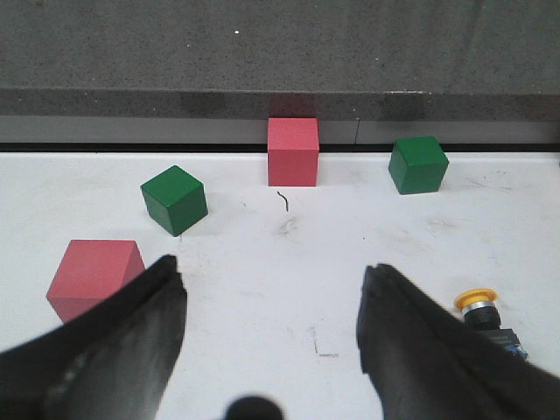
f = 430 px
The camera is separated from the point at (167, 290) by 9.7 centimeters.
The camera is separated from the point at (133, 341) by 8.1 centimeters.
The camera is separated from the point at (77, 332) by 7.3 centimeters.
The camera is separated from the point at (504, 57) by 56.9 centimeters.
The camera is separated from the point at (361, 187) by 52.8 centimeters.
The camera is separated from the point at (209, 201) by 51.0 centimeters.
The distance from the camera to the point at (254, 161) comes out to 56.1 centimeters.
